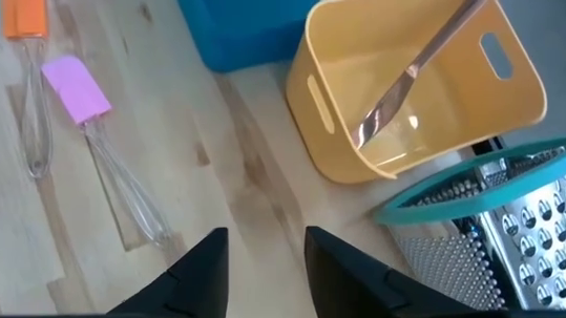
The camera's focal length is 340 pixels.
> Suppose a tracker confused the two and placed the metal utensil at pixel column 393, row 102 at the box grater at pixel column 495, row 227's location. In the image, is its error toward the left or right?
Right
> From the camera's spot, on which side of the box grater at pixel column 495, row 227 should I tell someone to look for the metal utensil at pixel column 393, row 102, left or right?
Left
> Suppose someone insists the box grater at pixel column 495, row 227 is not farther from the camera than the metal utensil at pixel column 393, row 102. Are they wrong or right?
Right
